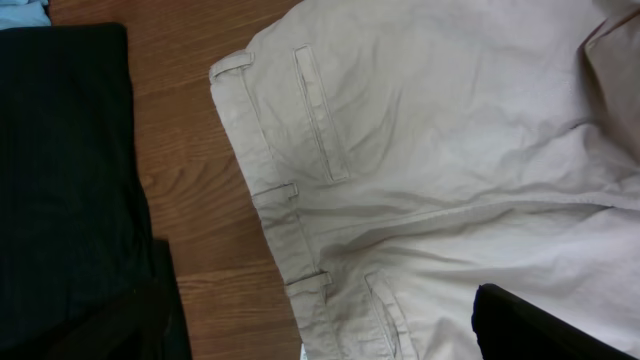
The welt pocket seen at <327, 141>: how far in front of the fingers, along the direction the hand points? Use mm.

261

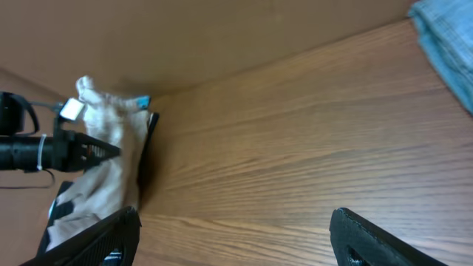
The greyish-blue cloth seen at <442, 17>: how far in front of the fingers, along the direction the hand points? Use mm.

316

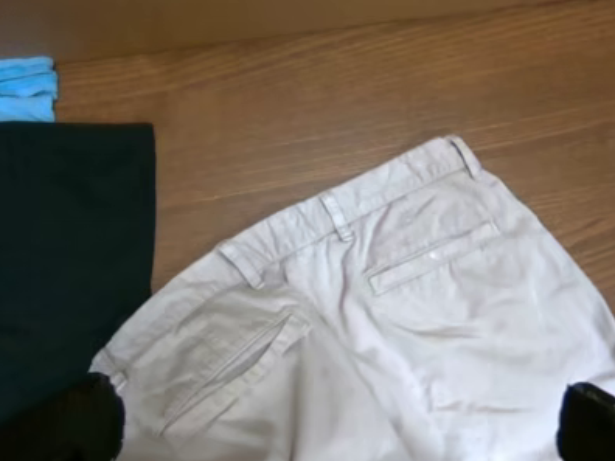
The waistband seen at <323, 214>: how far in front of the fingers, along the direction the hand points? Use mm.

372

